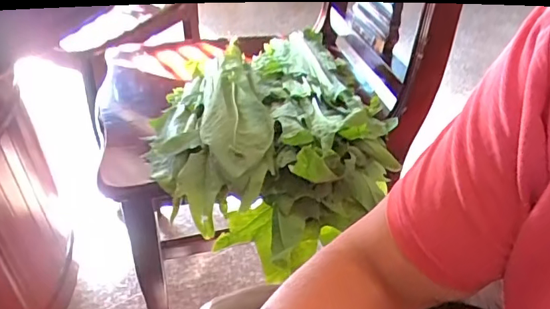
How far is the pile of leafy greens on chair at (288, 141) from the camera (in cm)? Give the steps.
Edges: (171, 218), (348, 64)
Physical size ≈ 30.9 cm
Size in the image = √((348 − 171)² + (218 − 64)²) = 235 px
Focal length ≈ 480 px
Distance from the camera = focal length × physical size / size in the image = 480 × 30.9 / 235 = 63.1 cm
